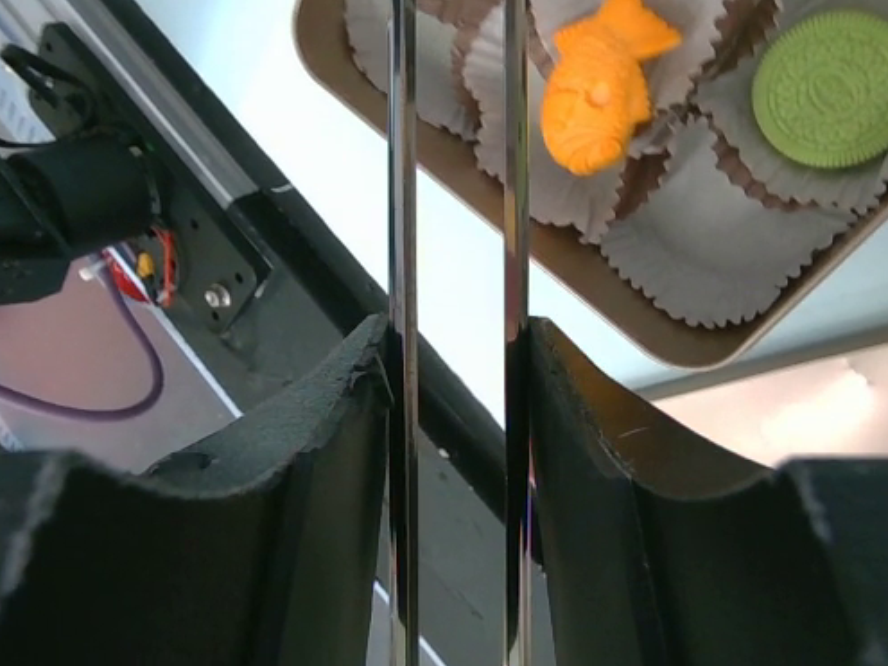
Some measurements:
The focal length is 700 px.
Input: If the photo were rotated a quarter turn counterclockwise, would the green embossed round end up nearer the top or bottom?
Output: Top.
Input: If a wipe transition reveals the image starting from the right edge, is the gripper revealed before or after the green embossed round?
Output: After.
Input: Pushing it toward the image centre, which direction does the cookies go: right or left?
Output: Left.
